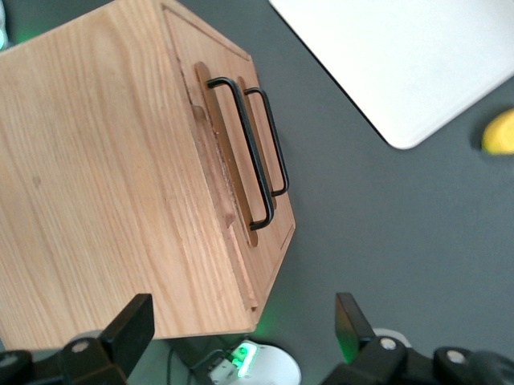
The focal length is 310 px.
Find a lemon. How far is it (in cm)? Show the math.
Position in the image: (499, 134)
Opposite edges: (497, 115), (497, 154)
Apparent span = 154 - 115 = 39 px
True span ≈ 6.4 cm
Depth = focal length · true span / apparent span = 310 · 6.4 / 39 = 50.9 cm
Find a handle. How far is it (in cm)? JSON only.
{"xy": [217, 82], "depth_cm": 32.1}
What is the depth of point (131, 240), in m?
0.32
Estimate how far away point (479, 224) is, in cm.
54.4
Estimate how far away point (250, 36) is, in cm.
56.7
